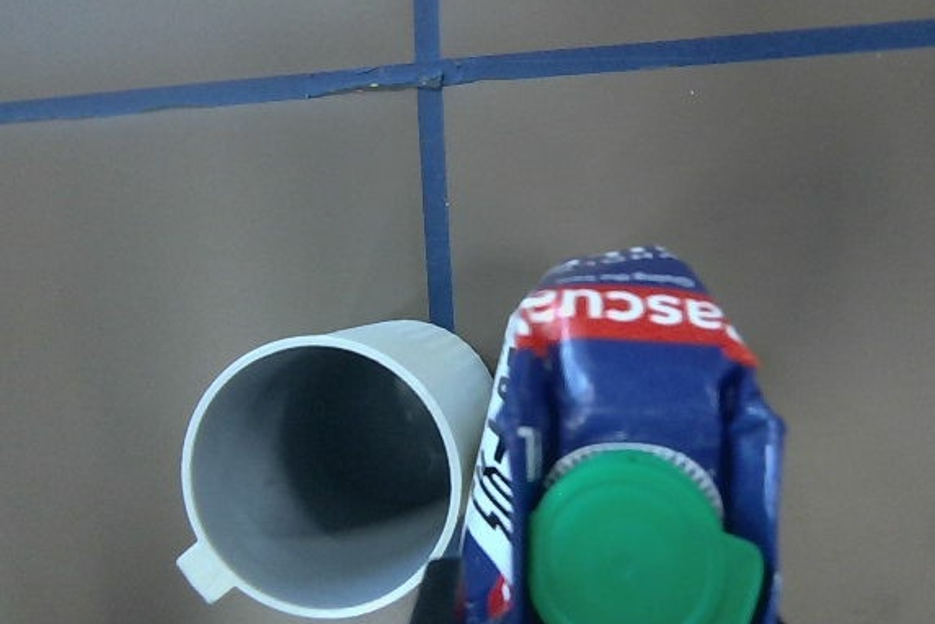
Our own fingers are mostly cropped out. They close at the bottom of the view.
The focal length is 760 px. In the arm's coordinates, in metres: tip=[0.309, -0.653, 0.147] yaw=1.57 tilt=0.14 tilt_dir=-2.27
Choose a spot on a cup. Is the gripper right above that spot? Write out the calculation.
Cup: pixel (332, 446)
Spot straight below the gripper: (581, 598)
Gap right in the picture ≈ -0.106 m
Gap up in the picture ≈ 0.008 m
Picture right, in the arm's axes = (cos(yaw), sin(yaw)) = (cos(1.57), sin(1.57)) = (0.001, 1.000)
Picture up, in the arm's axes = (-sin(yaw), cos(yaw)) = (-1.000, 0.001)
Move = gap right × picture right + gap up × picture up = -0.106 × (0.001, 1.000) + 0.008 × (-1.000, 0.001) = (-0.008, -0.106) m
Goal = tip + move = (0.309, -0.653) + (-0.008, -0.106) = (0.301, -0.759) m
Distance to move = √((-0.008)² + (-0.106)²) = 0.106 m
Lined up (within 0.02 m)? 0.106 ≥ 0.02, so no
